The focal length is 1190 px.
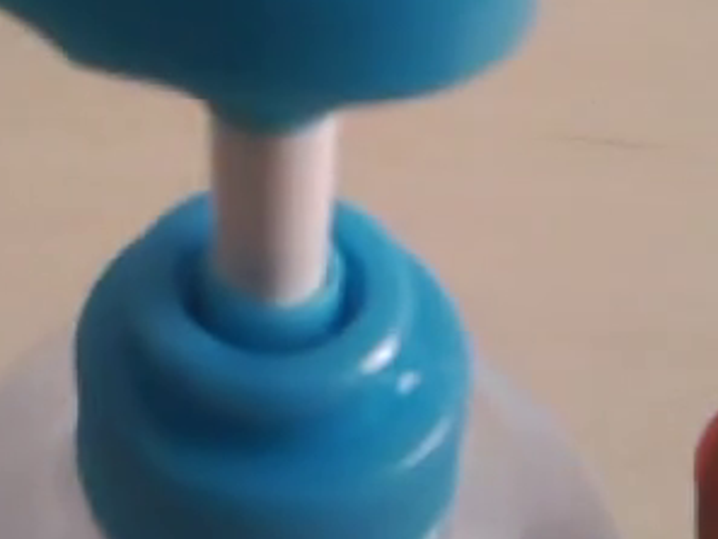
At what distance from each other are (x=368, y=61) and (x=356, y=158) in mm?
359

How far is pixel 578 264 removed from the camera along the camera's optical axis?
1.309ft

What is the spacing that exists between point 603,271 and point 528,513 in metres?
0.309

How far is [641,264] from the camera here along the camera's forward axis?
1.319ft

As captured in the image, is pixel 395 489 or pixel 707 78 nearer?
pixel 395 489

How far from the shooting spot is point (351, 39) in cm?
6.2

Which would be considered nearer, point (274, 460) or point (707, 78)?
point (274, 460)

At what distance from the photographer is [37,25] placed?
6.4cm

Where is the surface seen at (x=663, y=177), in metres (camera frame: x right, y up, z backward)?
(0.105, 0.033, -0.431)

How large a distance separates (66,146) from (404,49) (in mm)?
362

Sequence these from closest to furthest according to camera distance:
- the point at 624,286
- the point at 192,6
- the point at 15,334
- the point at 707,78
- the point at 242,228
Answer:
the point at 192,6, the point at 242,228, the point at 15,334, the point at 624,286, the point at 707,78

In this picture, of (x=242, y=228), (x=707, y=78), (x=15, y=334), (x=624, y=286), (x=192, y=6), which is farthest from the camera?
(x=707, y=78)

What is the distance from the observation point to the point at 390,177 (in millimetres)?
417

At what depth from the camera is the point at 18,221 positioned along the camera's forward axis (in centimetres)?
38.3

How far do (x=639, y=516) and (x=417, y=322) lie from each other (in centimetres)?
25.7

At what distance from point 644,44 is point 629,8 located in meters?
0.023

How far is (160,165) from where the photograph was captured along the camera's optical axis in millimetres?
408

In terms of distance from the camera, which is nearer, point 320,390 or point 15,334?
point 320,390

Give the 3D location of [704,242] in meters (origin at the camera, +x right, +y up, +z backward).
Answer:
(0.113, 0.010, -0.412)

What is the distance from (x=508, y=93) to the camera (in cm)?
45.4

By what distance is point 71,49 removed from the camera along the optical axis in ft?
0.213

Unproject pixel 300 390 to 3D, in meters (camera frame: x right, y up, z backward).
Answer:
(-0.004, -0.009, -0.091)
